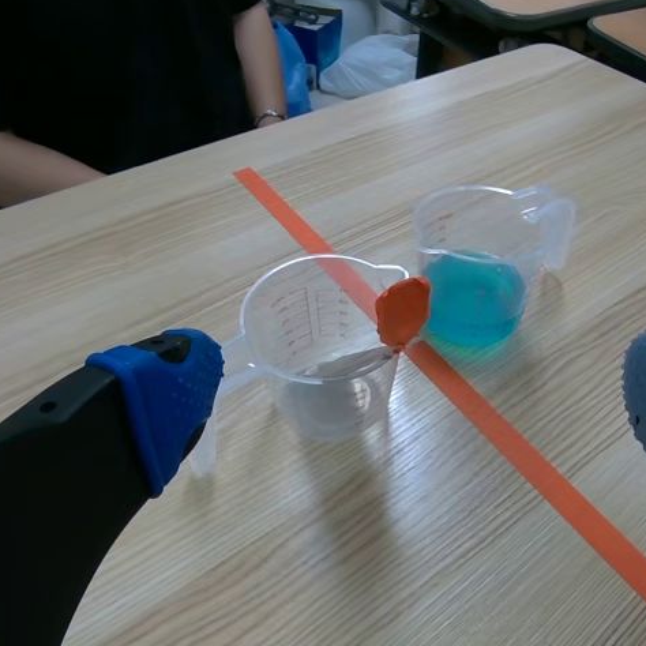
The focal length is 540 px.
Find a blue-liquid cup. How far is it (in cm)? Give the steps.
Position in the image: (487, 237)
Opposite edges: (494, 188), (494, 342)
Apparent size = 342 − 188 = 154 px
Physical size ≈ 11.1 cm
Distance from the camera = focal length × physical size ÷ apparent size = 540 × 11.1 ÷ 154 = 38.9 cm
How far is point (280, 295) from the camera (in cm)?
32.6
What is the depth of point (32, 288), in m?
0.42
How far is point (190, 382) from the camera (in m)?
0.10
